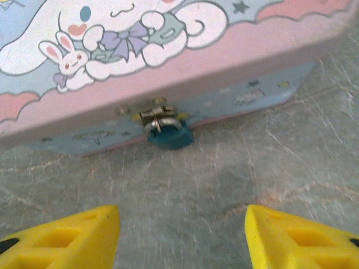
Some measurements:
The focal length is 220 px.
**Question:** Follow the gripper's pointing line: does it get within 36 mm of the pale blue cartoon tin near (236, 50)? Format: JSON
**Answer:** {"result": false}

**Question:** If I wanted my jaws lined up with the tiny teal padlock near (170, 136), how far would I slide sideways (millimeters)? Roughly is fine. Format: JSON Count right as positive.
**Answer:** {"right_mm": -7}

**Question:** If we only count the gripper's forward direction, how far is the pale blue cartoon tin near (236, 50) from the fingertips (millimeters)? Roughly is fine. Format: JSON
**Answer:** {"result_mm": 15}

